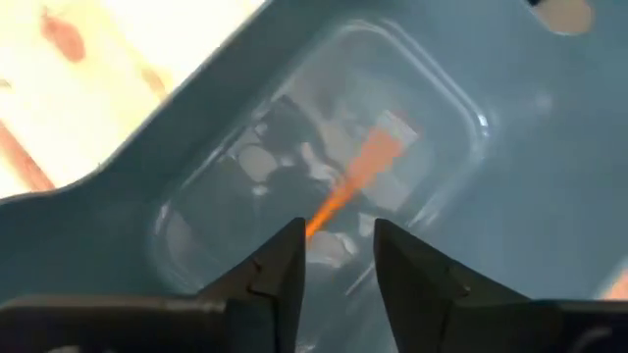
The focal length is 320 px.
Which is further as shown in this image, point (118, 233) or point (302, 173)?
point (302, 173)

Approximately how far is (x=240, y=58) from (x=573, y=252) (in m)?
0.18

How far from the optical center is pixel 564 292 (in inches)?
5.07

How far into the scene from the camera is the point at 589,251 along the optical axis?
0.13 m

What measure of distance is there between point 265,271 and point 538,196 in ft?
0.57

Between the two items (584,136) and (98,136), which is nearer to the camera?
(584,136)

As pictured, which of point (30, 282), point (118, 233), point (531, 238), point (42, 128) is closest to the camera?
point (30, 282)

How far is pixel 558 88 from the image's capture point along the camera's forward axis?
0.574 ft

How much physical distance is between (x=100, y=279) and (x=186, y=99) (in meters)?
0.10

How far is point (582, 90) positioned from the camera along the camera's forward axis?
0.538ft

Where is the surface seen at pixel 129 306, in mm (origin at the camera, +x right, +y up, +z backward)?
(-21, -14, -35)

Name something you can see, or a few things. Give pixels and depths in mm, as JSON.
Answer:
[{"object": "orange pencil", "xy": [358, 176], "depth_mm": 233}]

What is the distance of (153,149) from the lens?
168mm

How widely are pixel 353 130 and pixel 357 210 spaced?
0.06m

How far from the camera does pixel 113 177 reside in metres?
0.16

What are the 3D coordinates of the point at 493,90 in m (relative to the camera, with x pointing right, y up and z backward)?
(0.121, 0.061, -0.216)

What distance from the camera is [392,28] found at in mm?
236

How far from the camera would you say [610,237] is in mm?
130
